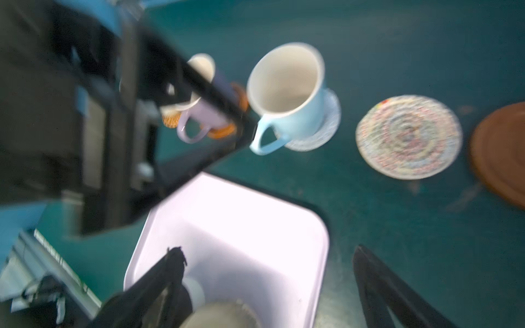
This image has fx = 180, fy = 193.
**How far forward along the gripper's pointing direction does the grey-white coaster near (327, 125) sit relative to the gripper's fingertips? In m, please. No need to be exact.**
about 0.20 m

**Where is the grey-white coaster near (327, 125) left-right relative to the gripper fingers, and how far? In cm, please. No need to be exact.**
10 cm to the right

